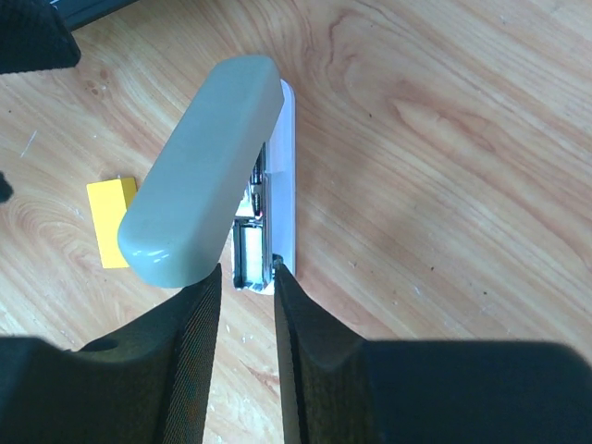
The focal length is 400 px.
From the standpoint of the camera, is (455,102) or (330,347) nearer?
(330,347)

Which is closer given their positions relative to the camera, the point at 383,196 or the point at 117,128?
the point at 383,196

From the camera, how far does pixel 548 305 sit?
0.180 m

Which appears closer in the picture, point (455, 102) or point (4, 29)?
point (4, 29)

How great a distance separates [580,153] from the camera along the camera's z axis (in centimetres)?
16.6

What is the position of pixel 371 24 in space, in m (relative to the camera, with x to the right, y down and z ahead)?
(0.033, -0.087, 0.176)

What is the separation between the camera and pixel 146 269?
4.29 inches

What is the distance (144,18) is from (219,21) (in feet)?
0.144

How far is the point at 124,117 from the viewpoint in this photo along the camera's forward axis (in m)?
0.216

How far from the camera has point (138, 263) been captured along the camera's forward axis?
10.9cm

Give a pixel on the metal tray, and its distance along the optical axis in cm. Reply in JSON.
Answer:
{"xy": [252, 252], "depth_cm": 18.0}

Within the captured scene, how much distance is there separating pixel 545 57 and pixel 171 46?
0.169m

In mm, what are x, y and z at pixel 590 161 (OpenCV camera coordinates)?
(116, -24, 166)

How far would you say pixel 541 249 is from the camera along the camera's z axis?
6.95 inches

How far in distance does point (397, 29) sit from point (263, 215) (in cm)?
9.9

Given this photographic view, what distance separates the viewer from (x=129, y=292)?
0.778ft

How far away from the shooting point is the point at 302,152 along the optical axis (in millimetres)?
194
